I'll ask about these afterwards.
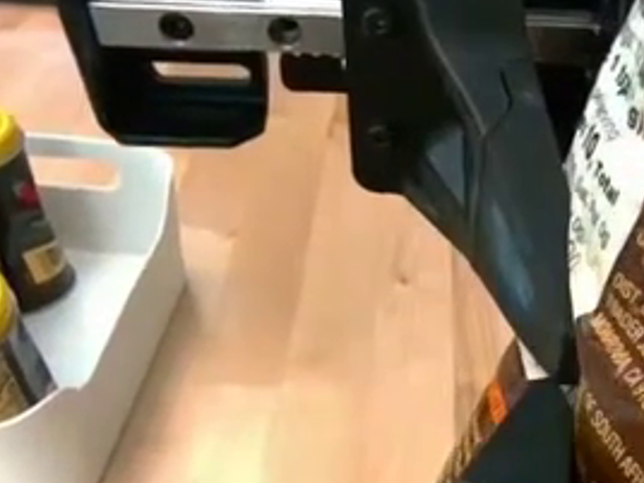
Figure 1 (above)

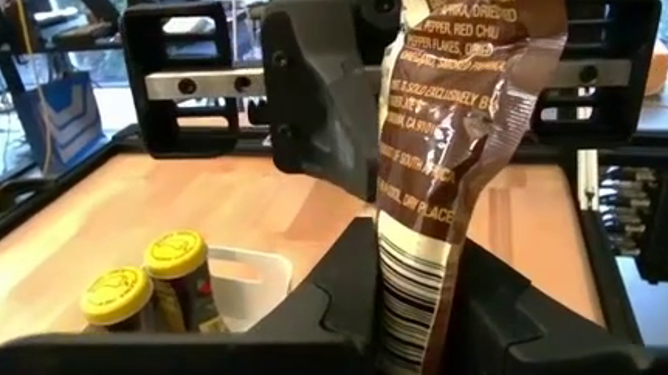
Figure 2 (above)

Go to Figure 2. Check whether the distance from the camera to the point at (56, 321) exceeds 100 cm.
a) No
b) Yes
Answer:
a)
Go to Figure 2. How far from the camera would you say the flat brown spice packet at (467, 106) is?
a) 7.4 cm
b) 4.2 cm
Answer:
a)
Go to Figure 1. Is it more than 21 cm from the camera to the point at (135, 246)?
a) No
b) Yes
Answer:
b)
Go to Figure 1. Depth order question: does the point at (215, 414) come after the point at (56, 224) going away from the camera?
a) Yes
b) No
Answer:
b)
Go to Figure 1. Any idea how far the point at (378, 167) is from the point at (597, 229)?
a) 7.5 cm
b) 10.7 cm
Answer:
a)
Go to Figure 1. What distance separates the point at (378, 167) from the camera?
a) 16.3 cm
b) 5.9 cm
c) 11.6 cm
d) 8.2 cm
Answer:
a)
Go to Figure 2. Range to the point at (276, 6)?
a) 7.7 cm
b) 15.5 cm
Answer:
b)
